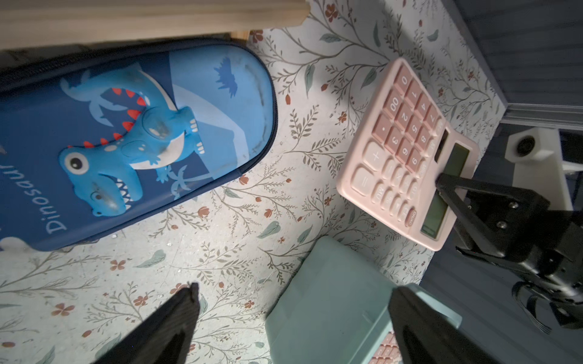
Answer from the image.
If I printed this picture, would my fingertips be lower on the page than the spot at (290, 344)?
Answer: no
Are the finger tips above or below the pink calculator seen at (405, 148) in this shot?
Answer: below
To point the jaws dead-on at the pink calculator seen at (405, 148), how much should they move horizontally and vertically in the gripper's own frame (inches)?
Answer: right: 3.6 inches, up: 1.4 inches
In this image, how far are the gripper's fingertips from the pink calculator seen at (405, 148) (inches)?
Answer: 5.5 inches
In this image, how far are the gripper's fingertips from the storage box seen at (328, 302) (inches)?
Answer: 7.1 inches
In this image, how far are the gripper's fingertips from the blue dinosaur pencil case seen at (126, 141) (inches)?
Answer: 5.6 inches
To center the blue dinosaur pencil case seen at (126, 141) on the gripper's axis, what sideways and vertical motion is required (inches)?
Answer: left: 4.4 inches, up: 1.9 inches
